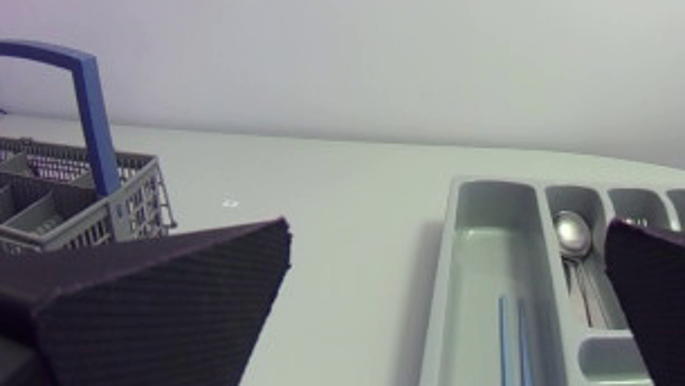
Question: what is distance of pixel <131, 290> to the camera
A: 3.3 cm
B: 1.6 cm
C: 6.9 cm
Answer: C

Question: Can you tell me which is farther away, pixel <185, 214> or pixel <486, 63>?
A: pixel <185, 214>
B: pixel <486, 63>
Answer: B

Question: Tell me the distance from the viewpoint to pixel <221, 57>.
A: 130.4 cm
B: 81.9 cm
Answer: B

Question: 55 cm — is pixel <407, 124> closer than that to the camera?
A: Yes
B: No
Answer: B

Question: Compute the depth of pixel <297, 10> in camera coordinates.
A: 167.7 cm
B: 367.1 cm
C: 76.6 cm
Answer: C

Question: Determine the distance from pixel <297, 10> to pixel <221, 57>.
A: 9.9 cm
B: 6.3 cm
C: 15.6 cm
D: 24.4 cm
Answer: C

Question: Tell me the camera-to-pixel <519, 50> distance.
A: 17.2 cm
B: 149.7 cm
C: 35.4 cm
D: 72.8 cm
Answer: D

